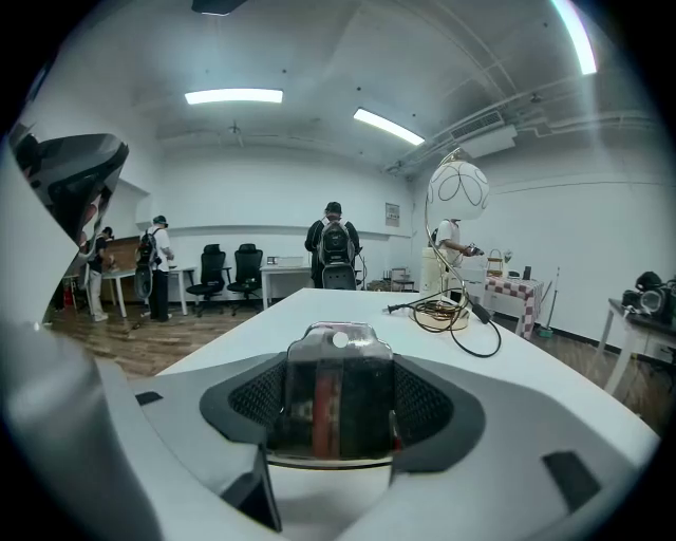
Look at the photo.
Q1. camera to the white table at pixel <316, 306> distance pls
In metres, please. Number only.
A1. 0.45

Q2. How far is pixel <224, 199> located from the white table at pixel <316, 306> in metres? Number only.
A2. 2.97

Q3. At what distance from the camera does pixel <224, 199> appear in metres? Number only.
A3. 2.25

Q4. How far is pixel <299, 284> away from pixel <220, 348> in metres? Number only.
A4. 2.78

